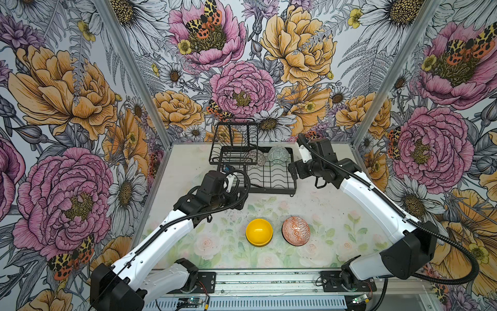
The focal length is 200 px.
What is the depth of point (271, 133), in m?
1.223
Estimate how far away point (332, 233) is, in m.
0.879
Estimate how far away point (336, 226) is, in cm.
90.2
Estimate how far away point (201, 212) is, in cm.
53.3
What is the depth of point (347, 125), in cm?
118.8
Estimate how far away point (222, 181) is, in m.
0.598
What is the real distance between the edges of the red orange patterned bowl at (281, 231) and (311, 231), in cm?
12.4
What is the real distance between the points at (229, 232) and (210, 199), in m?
0.374
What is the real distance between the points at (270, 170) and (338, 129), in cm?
51.4
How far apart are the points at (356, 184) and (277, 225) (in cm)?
48.4
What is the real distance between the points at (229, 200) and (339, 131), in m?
0.875
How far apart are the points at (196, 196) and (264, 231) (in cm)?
36.9
